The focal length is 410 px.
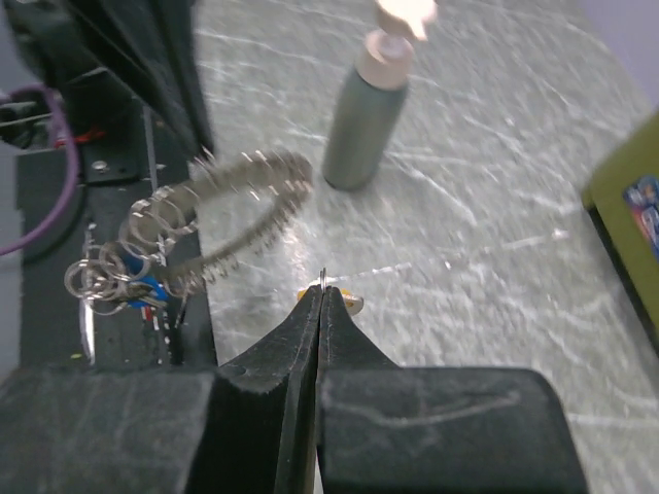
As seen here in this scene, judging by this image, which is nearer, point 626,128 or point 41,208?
point 41,208

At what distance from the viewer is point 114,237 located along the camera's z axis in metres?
0.39

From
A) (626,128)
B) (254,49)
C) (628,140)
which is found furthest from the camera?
(626,128)

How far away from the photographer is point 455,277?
0.44 meters

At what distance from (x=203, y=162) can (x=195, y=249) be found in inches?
9.42

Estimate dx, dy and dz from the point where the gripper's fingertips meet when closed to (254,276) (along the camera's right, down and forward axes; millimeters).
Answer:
(-77, 13, 255)

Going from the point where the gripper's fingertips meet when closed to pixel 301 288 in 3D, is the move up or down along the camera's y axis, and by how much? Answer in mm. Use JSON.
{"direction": "down", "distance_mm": 25}

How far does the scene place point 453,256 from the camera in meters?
0.45

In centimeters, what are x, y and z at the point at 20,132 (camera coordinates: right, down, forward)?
(-34.1, -12.2, 43.0)

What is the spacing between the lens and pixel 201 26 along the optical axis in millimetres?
544

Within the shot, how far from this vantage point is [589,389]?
41.4cm

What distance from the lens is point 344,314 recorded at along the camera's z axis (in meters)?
0.11

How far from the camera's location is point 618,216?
0.46 meters

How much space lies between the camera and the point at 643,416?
41.1 centimetres

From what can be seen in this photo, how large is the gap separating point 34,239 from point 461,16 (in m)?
0.67

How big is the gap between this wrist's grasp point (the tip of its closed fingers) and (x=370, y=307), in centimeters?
26.9

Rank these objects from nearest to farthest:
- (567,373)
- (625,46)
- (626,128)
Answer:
1. (567,373)
2. (626,128)
3. (625,46)

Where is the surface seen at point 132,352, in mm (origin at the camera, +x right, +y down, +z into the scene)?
(-179, 94, 352)

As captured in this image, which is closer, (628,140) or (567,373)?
(567,373)

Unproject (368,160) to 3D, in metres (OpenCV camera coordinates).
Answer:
(0.032, -0.088, 0.420)

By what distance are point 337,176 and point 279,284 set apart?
0.13 meters

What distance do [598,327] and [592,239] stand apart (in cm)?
11.6

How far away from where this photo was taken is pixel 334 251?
0.43 metres

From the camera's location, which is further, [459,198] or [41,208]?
[459,198]

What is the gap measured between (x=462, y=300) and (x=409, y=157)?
0.19m

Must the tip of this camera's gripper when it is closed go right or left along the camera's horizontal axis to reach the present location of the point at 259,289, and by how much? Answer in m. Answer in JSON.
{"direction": "left", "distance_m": 0.071}

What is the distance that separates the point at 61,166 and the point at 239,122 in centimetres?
19.3
